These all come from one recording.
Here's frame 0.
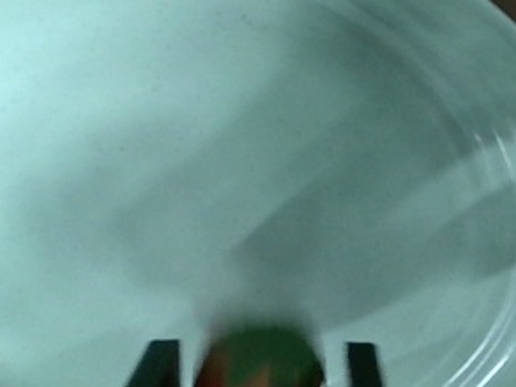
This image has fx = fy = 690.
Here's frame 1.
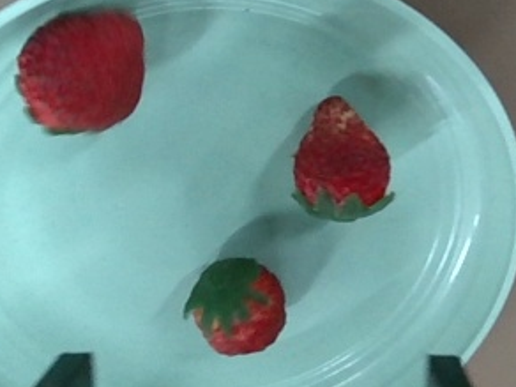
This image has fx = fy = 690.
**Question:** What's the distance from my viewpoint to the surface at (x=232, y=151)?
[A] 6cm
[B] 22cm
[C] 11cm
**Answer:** [B] 22cm

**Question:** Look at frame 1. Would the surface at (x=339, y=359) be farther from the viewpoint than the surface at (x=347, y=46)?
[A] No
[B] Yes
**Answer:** [B] Yes

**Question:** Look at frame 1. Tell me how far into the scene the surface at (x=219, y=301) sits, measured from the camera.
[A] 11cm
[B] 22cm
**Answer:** [B] 22cm

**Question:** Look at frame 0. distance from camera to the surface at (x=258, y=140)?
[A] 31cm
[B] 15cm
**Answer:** [B] 15cm

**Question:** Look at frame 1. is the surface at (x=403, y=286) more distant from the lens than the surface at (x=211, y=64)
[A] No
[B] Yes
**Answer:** [B] Yes

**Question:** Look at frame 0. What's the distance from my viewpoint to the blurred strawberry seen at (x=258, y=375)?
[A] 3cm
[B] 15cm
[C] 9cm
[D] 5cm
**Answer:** [B] 15cm

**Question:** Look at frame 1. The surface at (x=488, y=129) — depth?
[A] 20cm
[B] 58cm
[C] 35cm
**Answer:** [A] 20cm

